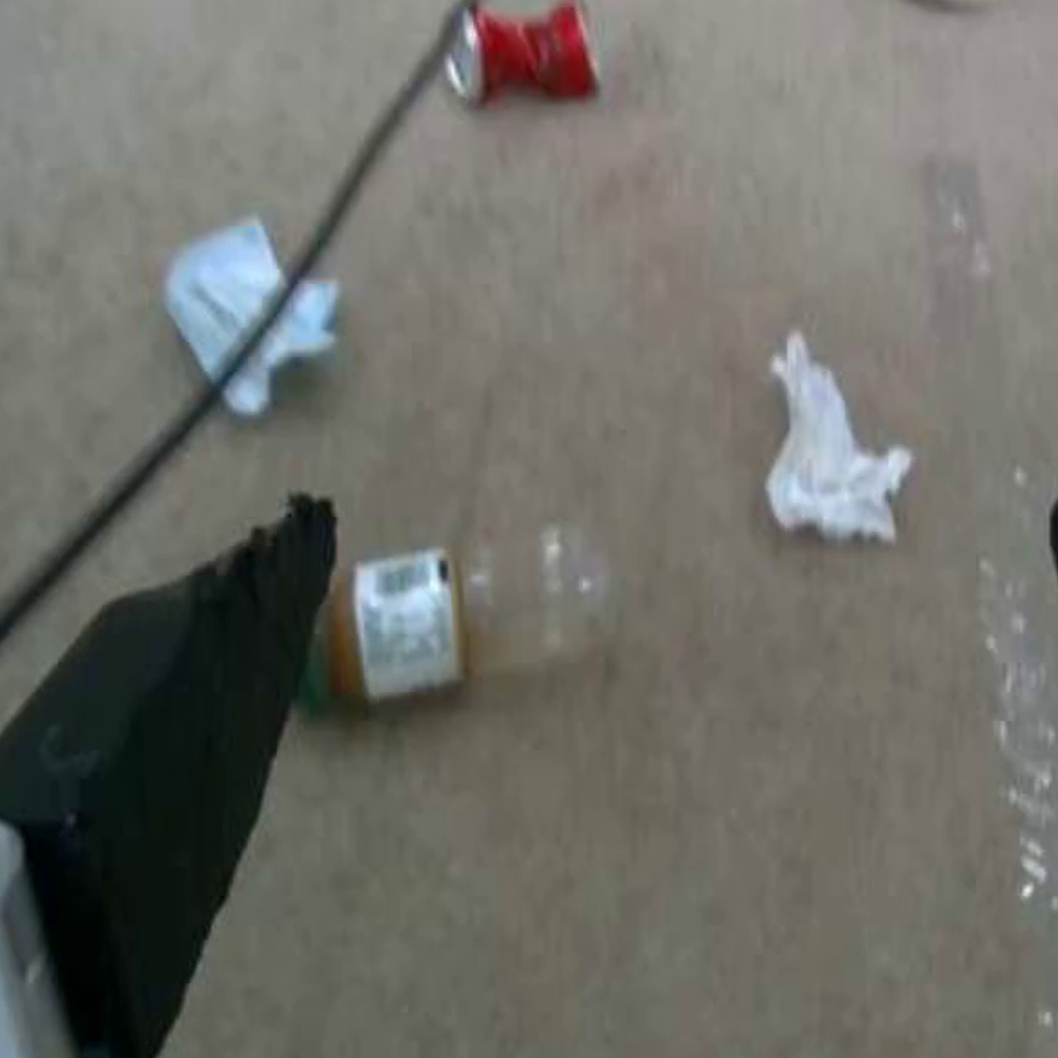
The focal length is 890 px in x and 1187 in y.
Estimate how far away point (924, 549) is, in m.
0.534
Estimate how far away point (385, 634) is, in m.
0.415
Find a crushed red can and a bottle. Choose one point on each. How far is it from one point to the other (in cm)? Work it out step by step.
Crushed red can: at (545, 55), depth ≈ 67.6 cm
Bottle: at (423, 620), depth ≈ 41.9 cm
Offset across the image ≈ 30.8 cm
Depth offset = 67.6 - 41.9 = 25.7 cm
Straight-line distance = sqrt(offset across the image^2 + depth offset^2) = sqrt(30.8^2 + 25.7^2) = 40.1 cm
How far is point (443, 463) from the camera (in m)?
0.524
